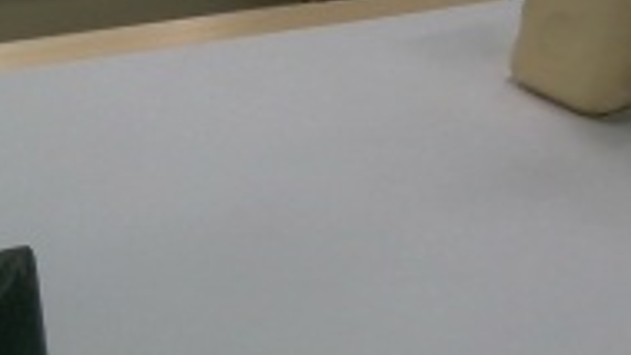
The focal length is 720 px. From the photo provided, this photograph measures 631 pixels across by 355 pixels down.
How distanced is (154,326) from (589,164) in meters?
0.266

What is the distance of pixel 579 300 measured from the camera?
294 mm

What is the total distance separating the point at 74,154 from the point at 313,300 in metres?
0.147

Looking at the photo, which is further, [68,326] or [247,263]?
[247,263]

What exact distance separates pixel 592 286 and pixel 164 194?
7.50 inches

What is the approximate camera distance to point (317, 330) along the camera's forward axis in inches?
10.19

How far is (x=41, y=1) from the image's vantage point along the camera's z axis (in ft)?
5.001

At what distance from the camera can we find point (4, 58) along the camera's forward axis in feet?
1.594

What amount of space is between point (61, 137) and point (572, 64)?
302mm

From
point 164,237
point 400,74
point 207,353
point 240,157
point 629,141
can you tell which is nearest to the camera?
point 207,353

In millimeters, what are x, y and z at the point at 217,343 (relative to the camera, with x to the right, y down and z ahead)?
(-34, 58, 247)

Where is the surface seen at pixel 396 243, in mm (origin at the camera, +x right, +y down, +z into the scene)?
(35, 29, 313)

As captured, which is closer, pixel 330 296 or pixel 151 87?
pixel 330 296

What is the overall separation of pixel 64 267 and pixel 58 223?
0.097 ft

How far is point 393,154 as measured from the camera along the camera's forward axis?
15.12 inches

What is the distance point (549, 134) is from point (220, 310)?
0.824 feet

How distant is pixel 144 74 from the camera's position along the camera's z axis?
0.435 meters

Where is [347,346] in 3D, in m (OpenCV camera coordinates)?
(0.011, 0.060, 0.253)

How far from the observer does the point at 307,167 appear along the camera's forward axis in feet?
1.185

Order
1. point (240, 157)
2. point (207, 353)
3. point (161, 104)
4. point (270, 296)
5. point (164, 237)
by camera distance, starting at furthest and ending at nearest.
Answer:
point (161, 104) > point (240, 157) > point (164, 237) > point (270, 296) > point (207, 353)

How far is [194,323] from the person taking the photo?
0.253m

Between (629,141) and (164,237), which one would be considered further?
(629,141)

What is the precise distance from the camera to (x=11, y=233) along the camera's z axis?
0.286 meters
